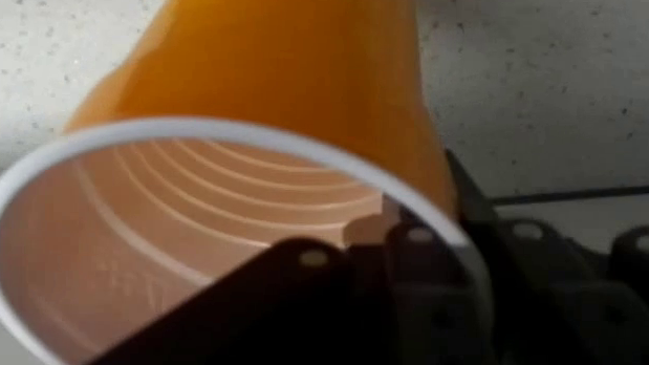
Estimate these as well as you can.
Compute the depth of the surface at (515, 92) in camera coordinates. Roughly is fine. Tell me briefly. I'd say 30 centimeters.
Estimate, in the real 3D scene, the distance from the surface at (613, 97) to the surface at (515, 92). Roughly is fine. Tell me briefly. Around 4 centimeters.
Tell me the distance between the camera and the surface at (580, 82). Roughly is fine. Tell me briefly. Maybe 29 centimeters.
